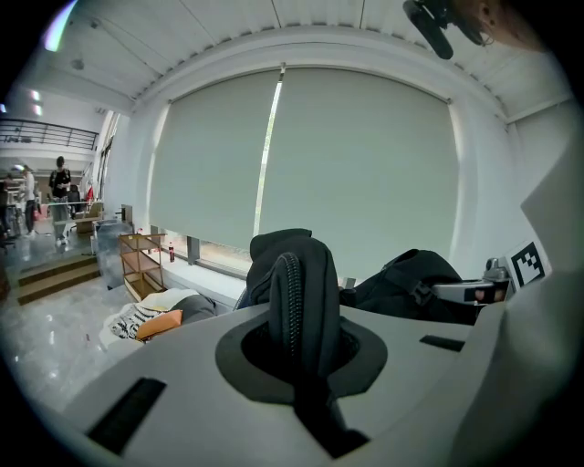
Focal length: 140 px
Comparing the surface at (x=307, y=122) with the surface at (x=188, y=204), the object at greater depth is the surface at (x=188, y=204).
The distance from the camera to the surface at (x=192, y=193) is 115 centimeters.
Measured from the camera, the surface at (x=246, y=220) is 108 centimeters away.
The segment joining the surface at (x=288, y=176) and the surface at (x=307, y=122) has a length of 47 centimeters.
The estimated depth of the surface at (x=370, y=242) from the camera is 95 centimeters.
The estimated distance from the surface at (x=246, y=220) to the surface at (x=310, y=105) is 109 centimeters.
